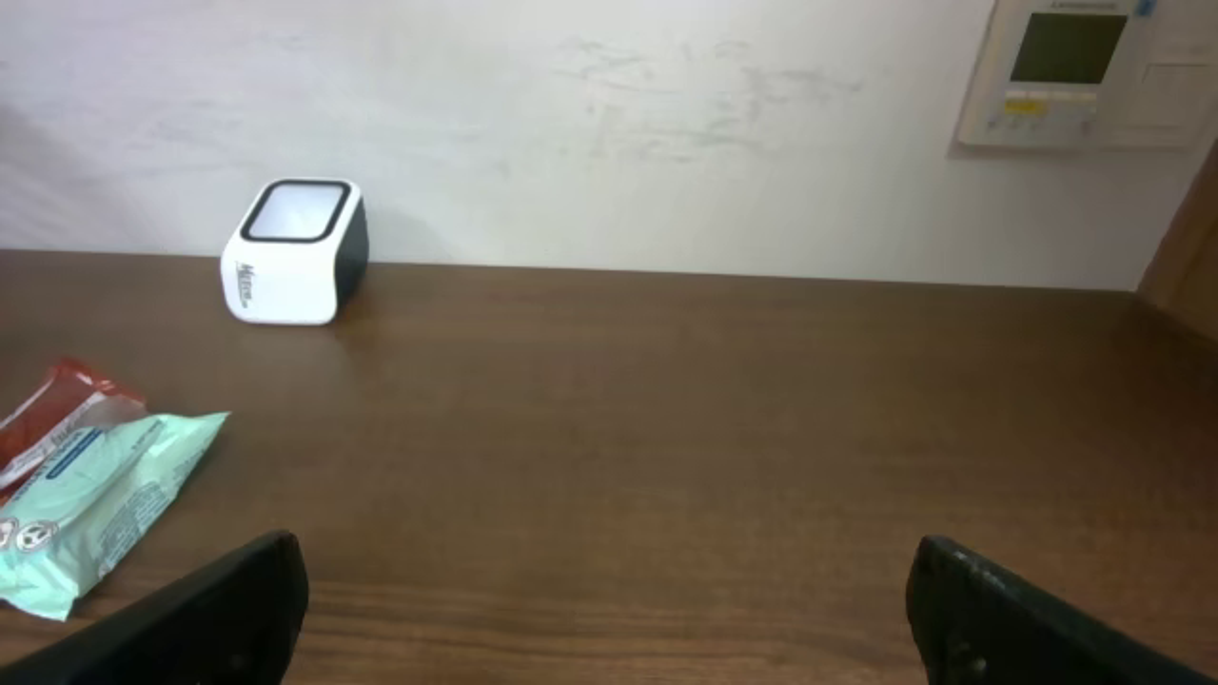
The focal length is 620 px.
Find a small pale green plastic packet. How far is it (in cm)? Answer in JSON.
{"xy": [82, 510], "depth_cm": 27.1}
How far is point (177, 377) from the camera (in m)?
0.436
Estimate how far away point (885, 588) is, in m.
0.301
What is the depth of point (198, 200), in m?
0.602
